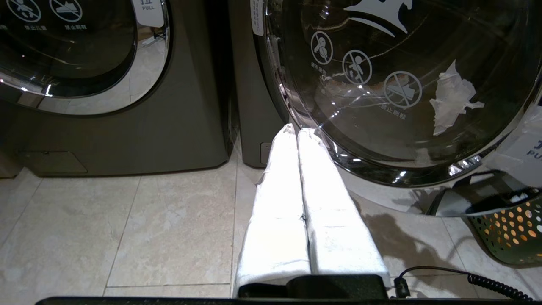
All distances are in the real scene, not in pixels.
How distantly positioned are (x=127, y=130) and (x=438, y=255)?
938mm

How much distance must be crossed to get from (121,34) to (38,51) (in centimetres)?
19.8

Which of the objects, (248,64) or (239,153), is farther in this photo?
(239,153)

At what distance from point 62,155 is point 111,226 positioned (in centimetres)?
25.8

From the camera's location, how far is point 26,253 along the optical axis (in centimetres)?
74.8

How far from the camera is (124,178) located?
35.64 inches

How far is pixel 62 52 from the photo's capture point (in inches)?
23.36

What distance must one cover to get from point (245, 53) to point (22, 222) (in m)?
0.819

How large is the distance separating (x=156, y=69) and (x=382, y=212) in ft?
2.454

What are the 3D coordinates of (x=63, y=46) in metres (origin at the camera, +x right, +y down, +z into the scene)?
(-0.443, -0.229, 0.583)

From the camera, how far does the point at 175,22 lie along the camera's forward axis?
0.559 meters

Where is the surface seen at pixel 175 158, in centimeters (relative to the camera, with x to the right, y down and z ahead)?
(-30.1, 1.3, 86.4)

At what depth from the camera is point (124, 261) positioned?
2.427 feet

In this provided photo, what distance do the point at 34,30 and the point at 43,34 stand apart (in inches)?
0.62

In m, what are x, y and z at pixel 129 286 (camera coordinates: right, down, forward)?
(-0.362, 0.342, 0.700)

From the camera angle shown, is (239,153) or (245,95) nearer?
(245,95)

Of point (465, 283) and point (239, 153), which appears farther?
point (239, 153)

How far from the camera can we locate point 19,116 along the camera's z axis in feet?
2.296

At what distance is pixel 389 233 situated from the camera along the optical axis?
2.644 ft

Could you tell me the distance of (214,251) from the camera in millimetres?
762

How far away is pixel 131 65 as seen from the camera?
0.609 m
